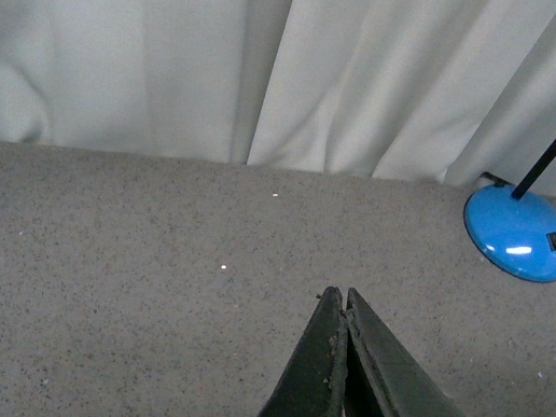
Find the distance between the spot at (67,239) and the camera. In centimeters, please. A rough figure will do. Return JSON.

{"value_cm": 42}

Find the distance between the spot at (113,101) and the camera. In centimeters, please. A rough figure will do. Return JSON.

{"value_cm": 45}

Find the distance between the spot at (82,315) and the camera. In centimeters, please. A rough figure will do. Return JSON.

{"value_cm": 37}

